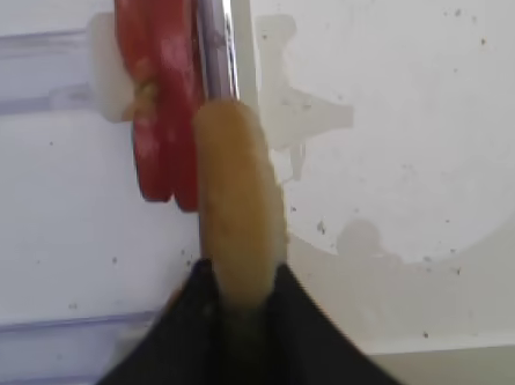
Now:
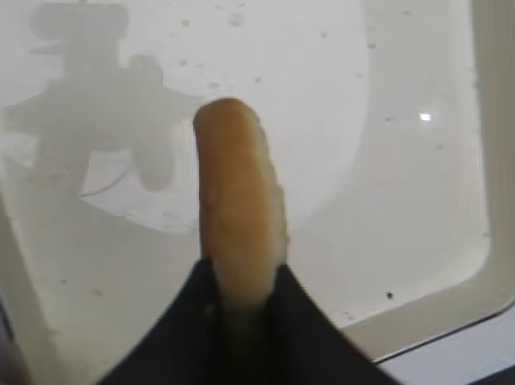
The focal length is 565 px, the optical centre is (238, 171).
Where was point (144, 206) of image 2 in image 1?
[388, 147]
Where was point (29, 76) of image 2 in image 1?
out of view
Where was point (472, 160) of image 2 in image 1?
out of view
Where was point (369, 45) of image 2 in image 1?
out of view
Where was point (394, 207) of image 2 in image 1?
out of view
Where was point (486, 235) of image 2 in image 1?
out of view
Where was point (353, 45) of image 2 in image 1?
out of view
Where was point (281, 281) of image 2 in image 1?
on the gripper
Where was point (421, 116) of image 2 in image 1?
out of view
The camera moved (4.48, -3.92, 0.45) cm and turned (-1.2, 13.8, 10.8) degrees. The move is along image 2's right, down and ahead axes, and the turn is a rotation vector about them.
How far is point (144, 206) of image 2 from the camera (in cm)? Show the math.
In image 1: (388, 147)
Lens distortion: small
Without the rotation = (388, 147) rotated by (1.2, -13.8, -10.8) degrees = (241, 122)
Parallax in x = 241 - 144 = 97 px
Pixels from centre = 241 - 238 = 3 px
Depth = (focal length × move right - pixels from centre × move ahead) / parallax = (565 × 4.48 - 3 × 0.45) / 97 = (2531.2 - 1.35) / 97 = 2529.85 / 97 = 26.1 cm
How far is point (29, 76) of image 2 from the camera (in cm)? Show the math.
In image 1: out of view, so can't triangulate
Estimated depth ≈ 23.6 cm
